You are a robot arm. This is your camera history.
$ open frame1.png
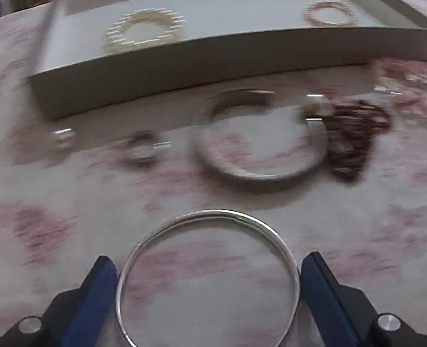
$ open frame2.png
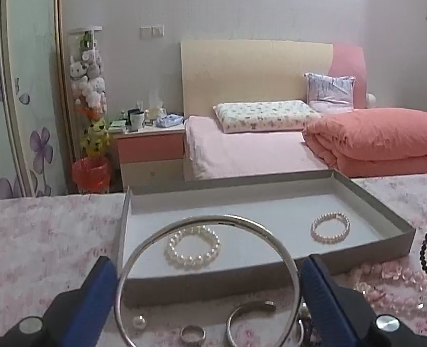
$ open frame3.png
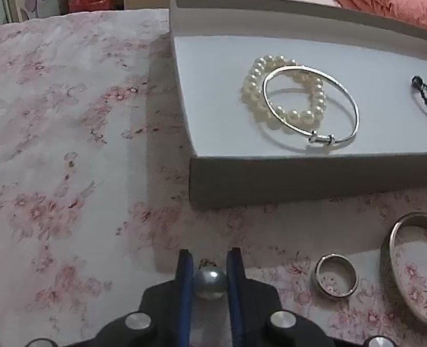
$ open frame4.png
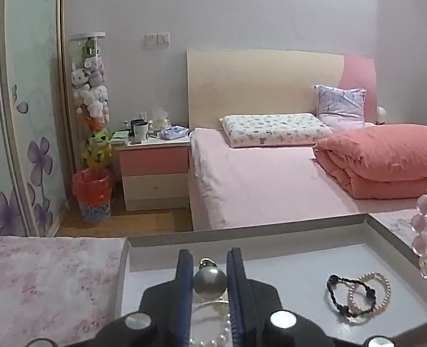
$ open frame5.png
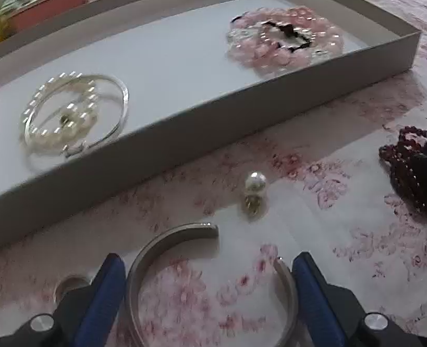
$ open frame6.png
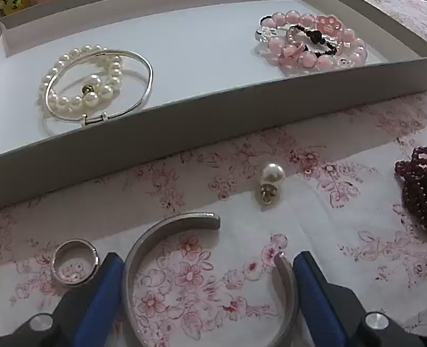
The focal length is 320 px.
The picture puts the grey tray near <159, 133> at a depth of 0.143m.
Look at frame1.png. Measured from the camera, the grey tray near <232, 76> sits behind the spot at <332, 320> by 0.115m.
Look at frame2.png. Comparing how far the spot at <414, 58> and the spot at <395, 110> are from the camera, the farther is the spot at <414, 58>.
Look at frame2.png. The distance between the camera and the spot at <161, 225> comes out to 0.407m.
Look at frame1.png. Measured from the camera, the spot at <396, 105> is 0.185m away.
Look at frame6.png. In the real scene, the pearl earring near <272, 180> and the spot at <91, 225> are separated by 0.084m, point to point.
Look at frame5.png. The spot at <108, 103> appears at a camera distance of 0.201m.
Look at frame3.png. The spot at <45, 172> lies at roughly 0.156m from the camera.
